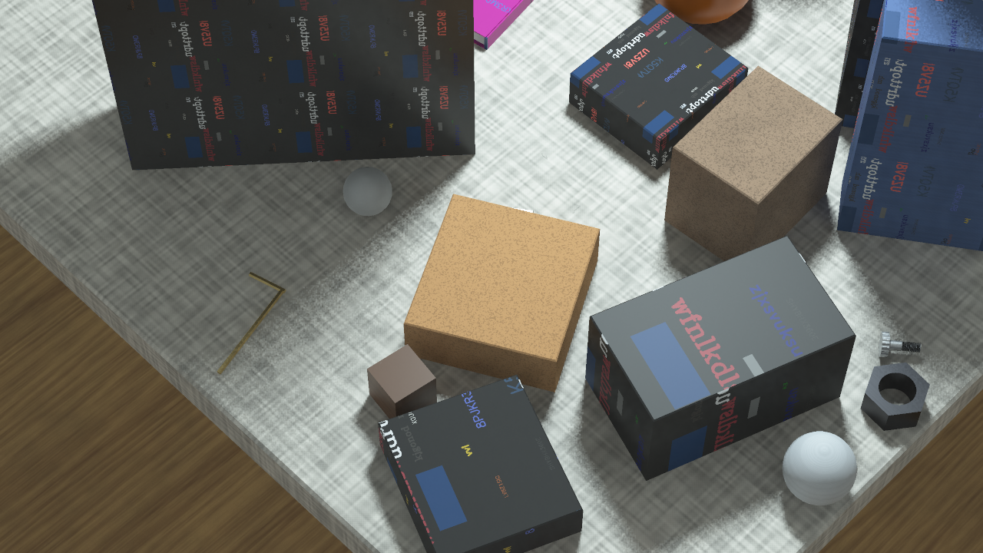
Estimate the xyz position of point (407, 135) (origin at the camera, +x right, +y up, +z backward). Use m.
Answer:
(-0.050, 0.084, -1.251)

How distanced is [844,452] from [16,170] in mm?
523

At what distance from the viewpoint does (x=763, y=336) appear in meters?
1.120

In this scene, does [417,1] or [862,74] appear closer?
[417,1]

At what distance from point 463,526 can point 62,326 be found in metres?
0.977

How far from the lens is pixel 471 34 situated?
3.867ft

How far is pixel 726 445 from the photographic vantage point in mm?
1154

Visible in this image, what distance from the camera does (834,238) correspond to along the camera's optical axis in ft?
4.054

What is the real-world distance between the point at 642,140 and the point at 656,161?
15 mm

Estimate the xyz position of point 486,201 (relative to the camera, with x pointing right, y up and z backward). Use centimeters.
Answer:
(-0.3, 4.5, -125.1)

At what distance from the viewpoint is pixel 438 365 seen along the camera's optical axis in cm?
118.7

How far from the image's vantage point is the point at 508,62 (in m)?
1.312

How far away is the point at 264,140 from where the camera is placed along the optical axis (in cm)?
124.7

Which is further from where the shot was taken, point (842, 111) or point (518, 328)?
point (842, 111)

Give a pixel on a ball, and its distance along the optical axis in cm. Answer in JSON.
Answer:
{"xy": [819, 468], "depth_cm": 110.6}

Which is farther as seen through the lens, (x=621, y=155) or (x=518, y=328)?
(x=621, y=155)

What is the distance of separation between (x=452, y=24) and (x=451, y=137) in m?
0.102

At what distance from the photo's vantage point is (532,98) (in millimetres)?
1295
